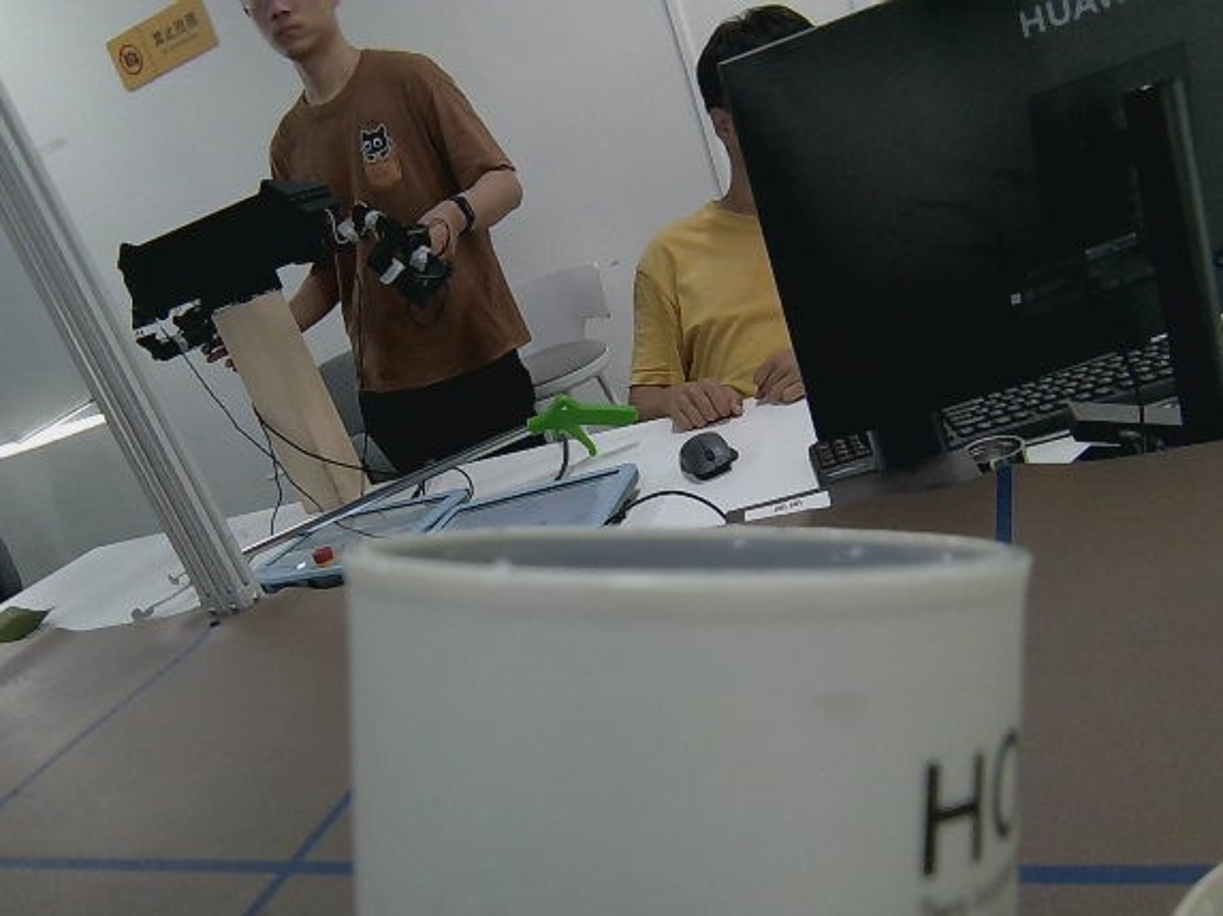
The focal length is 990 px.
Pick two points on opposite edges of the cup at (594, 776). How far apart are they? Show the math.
Actual size ≈ 9.3 cm
Edges: (353, 776), (1019, 776)
Size in pixels = 1019 - 353 = 666 px
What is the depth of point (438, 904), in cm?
11.9
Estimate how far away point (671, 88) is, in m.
2.539
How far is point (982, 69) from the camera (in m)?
0.725
